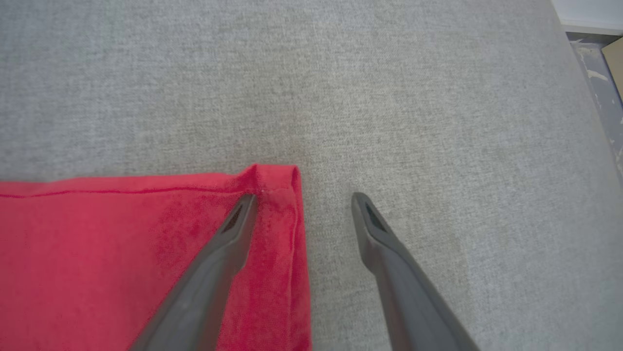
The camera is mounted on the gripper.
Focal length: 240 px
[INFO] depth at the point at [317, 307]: 9.9 centimeters.
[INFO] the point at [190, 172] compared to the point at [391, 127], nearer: The point at [190, 172].
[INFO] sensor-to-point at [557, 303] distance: 12.4 centimeters.
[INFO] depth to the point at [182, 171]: 9.7 centimeters.
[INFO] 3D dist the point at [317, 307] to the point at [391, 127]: 9.0 centimeters.
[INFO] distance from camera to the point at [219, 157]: 10.0 centimeters.
